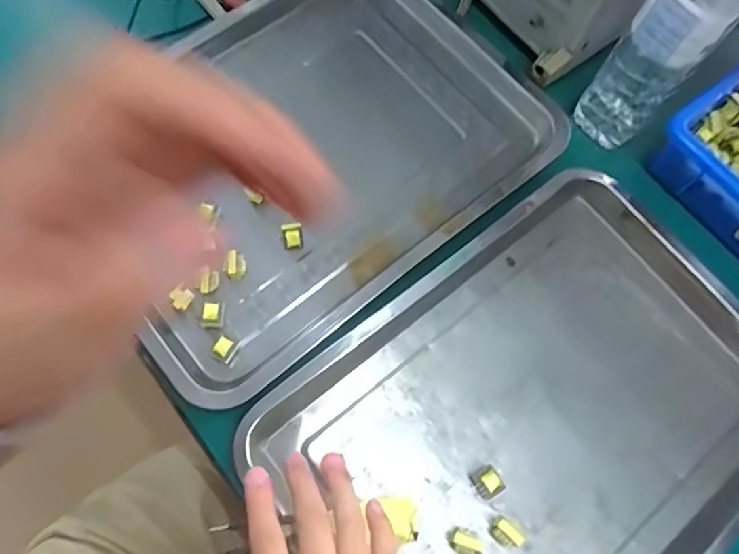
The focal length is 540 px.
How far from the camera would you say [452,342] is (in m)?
0.428

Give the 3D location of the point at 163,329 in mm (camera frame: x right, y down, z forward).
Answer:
(-158, 41, 405)

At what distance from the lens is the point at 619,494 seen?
39.6 cm

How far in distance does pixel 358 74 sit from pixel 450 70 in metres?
0.085

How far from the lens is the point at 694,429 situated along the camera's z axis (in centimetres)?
41.6

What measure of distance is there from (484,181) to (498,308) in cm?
10.9

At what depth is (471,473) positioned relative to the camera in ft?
1.289

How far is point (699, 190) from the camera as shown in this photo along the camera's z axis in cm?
46.9

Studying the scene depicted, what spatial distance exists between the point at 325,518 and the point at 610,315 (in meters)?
0.287

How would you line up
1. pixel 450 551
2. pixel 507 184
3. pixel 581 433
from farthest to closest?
pixel 507 184, pixel 581 433, pixel 450 551

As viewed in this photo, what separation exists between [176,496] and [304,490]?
253mm

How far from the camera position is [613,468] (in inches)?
15.93

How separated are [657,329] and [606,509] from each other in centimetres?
15.1

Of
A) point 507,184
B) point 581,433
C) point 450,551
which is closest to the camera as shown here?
point 450,551

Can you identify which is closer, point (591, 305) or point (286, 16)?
point (591, 305)

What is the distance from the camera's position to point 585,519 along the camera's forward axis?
0.388 metres

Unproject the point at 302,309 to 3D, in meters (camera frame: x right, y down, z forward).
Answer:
(-0.053, 0.026, 0.423)

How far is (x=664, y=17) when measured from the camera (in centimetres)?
39.3

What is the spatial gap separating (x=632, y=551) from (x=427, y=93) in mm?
411

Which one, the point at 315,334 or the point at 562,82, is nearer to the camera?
the point at 315,334

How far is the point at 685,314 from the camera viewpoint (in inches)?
17.51

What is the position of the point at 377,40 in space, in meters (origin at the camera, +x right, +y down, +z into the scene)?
(0.007, -0.224, 0.526)
